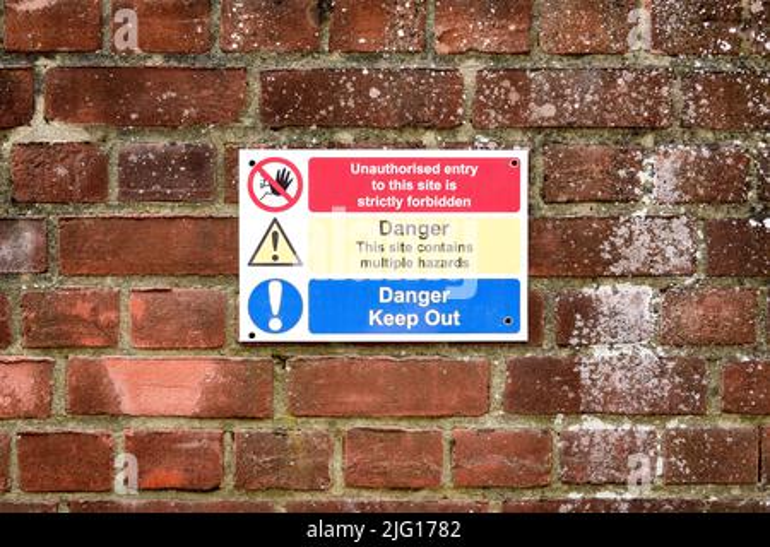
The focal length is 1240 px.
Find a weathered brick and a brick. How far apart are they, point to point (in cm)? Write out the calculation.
Weathered brick: at (170, 387), depth ≈ 131.0 cm
Brick: at (604, 505), depth ≈ 132.1 cm
Gap across the image ≈ 47.6 cm
Depth gap = 132.1 - 131.0 = 1.1 cm
Total distance = sqrt(gap across the image^2 + depth gap^2) = sqrt(47.6^2 + 1.1^2) = 47.6 cm
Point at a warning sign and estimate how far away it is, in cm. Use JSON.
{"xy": [384, 243], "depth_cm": 130.5}
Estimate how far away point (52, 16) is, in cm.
130.4
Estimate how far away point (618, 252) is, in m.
1.309
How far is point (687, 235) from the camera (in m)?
1.311
